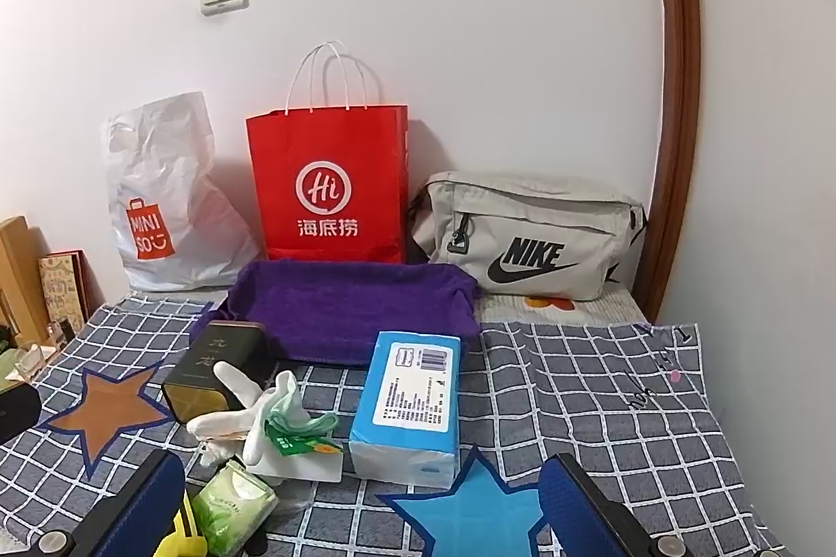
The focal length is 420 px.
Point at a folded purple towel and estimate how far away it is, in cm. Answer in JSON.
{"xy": [347, 306], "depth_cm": 60.5}
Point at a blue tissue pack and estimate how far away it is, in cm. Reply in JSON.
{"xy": [411, 408], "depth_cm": 35.9}
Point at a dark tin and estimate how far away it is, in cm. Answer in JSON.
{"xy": [204, 352], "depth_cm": 43.0}
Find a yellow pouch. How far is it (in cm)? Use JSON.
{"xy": [177, 544], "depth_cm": 26.3}
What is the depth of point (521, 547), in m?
0.287
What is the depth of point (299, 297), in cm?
63.3
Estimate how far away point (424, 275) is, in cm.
62.8
